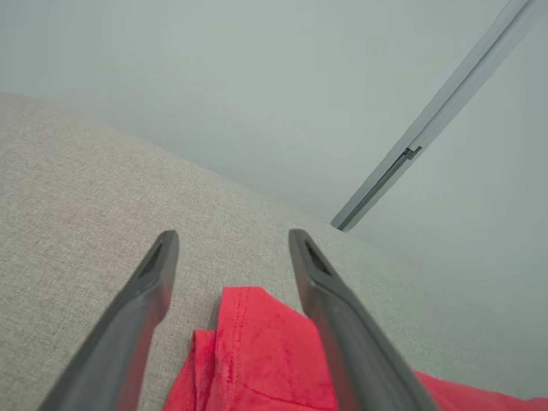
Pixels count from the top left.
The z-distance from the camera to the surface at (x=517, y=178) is 28 inches.
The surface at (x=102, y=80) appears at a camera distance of 23 inches.
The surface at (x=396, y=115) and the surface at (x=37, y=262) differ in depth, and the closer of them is the surface at (x=37, y=262).
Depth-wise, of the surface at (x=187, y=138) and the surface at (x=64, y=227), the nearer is the surface at (x=64, y=227).
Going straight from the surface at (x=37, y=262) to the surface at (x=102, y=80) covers 22 inches.
